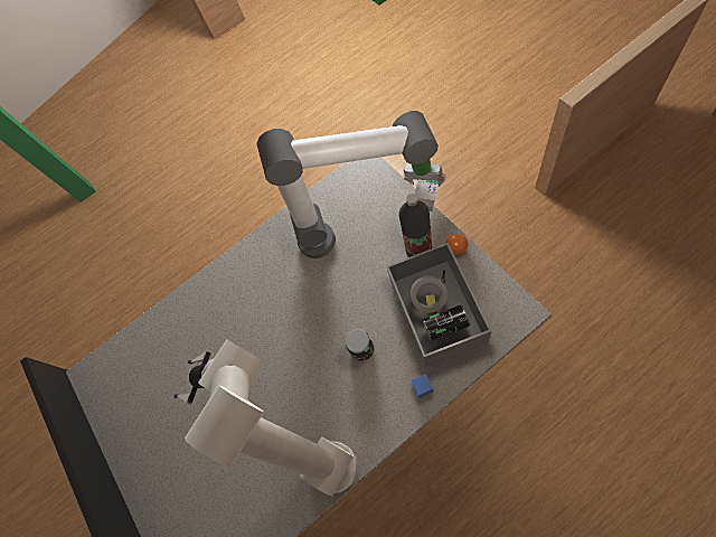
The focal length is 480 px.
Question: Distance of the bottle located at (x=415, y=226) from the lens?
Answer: ~4.5 ft

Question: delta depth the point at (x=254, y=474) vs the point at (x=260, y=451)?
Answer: ~1.4 ft

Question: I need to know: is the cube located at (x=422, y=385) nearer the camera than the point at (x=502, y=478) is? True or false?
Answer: true

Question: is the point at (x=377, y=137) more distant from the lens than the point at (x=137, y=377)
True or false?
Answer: false

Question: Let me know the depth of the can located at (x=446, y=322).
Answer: ~4.4 ft

